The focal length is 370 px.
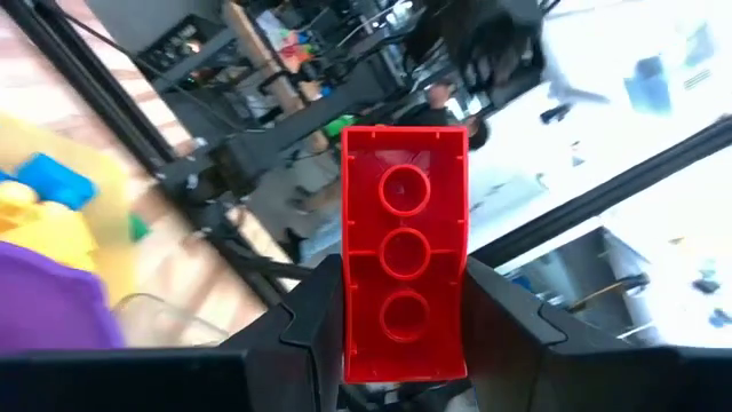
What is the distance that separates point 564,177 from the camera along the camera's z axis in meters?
4.44

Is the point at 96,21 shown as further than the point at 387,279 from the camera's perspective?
Yes

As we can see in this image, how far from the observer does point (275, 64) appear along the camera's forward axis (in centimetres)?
180.2

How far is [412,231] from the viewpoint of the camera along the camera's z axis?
0.10 m

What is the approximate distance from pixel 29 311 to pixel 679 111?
3.52 metres

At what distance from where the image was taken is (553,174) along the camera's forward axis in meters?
4.49

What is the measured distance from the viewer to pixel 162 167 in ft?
1.90

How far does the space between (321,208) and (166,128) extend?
2768 mm

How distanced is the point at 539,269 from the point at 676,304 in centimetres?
130.3

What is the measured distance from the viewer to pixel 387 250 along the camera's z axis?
0.10 metres

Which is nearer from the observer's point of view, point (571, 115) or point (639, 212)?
point (639, 212)

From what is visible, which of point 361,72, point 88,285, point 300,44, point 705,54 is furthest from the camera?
point 705,54

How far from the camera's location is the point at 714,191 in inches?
123.00

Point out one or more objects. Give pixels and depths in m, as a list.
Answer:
- red brick (403,284): 0.098 m

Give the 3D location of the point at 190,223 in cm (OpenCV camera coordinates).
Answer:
(-29.1, 2.3, 60.3)

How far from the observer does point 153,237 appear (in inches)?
20.42

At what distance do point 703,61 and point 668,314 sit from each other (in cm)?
224.3

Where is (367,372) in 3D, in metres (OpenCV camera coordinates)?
(0.000, 0.043, 0.098)
